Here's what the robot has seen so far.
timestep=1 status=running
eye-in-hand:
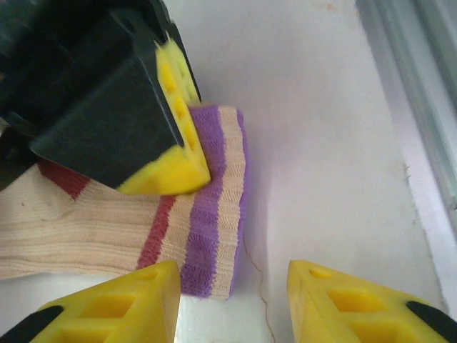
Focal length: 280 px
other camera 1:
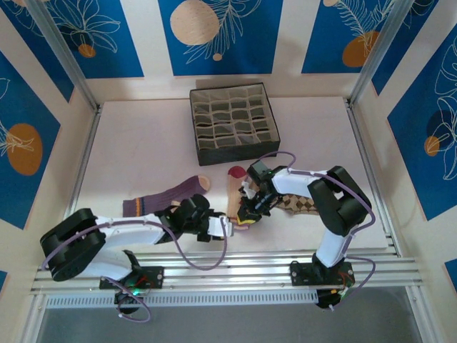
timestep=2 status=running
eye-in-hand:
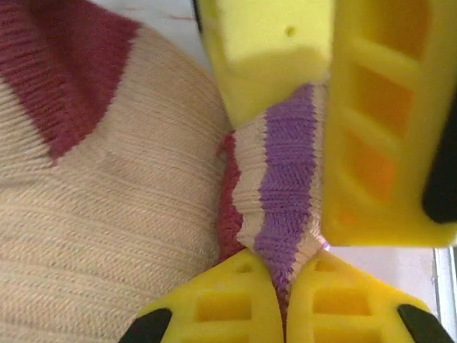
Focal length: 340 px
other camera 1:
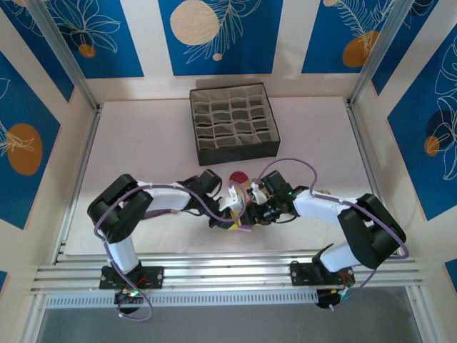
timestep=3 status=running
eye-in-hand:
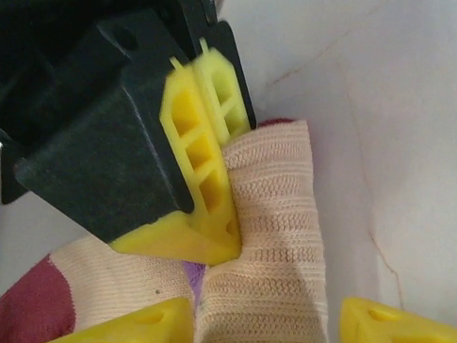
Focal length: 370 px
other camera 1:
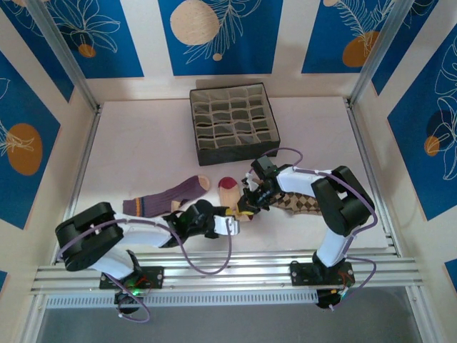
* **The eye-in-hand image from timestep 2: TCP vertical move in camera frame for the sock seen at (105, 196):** up
